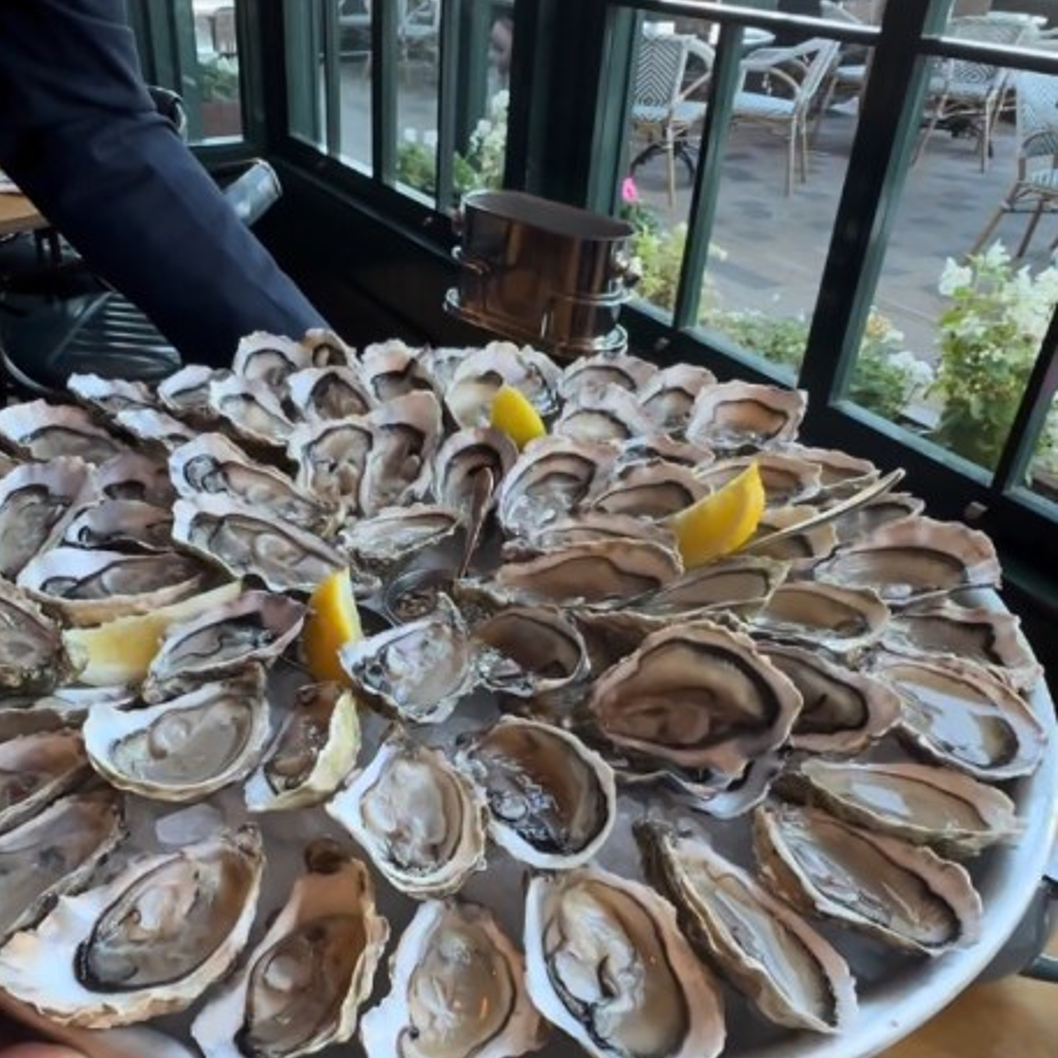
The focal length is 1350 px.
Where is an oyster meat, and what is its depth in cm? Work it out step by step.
Pixel: (140, 936)
Edges: (17, 996), (262, 871)
Size in pixels = sqrt((262 - 17)^2 + (996 - 871)^2) = 275 px
Physical size ≈ 9.0 cm
Distance = focal length * physical size / size in pixels = 1350 * 9.0 / 275 = 44.2 cm
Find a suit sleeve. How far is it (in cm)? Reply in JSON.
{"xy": [91, 65], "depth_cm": 74.1}
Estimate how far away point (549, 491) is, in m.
0.617
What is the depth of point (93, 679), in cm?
50.6
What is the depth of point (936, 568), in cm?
57.5
